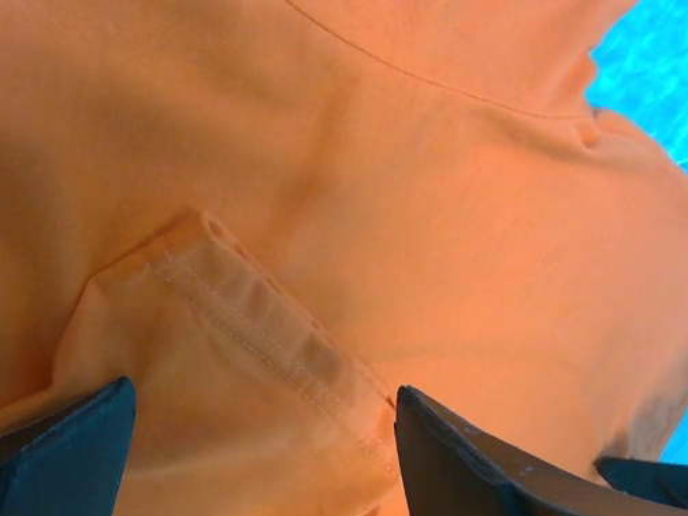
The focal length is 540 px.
(1) How far are the tips of the gripper jaws from the orange cloth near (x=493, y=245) (cm)?
Solution: approx 12.7 cm
